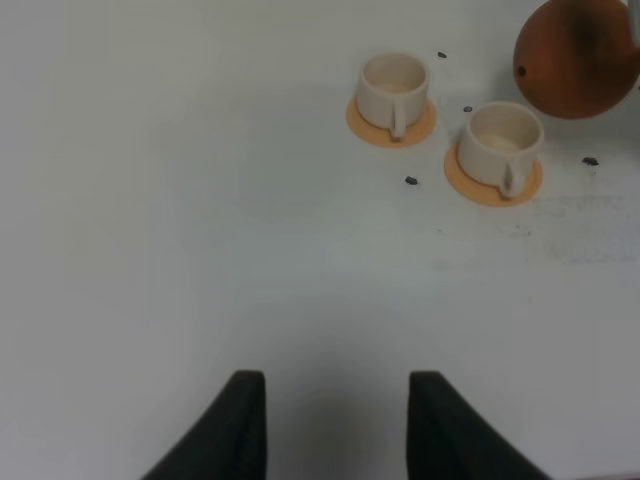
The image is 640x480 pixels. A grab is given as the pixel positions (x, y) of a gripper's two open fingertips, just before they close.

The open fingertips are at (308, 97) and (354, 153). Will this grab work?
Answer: No

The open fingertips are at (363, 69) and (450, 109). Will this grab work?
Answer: Yes

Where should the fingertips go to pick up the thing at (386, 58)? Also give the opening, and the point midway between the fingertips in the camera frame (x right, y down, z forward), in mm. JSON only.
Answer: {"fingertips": [[344, 90], [439, 97]], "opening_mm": 81, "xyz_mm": [63, -122, 523]}

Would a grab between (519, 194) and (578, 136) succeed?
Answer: No

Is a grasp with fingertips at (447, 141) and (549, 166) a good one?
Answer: Yes

